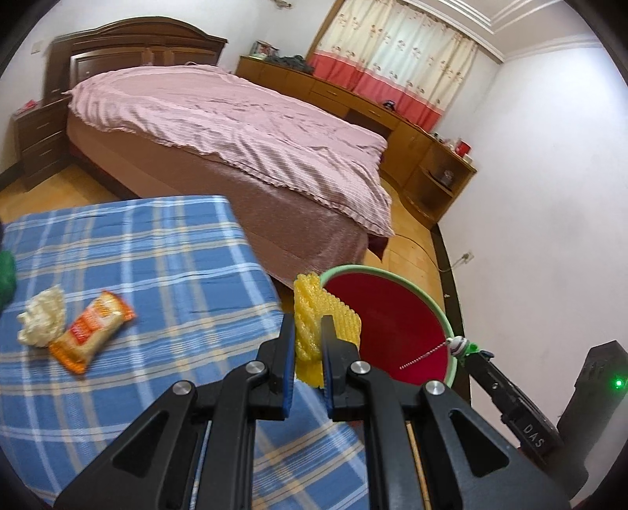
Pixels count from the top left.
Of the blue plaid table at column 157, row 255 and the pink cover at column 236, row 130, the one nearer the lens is the blue plaid table.
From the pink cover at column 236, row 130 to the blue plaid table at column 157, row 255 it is 68.2 cm.
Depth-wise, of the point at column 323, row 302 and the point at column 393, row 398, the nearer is the point at column 393, row 398.
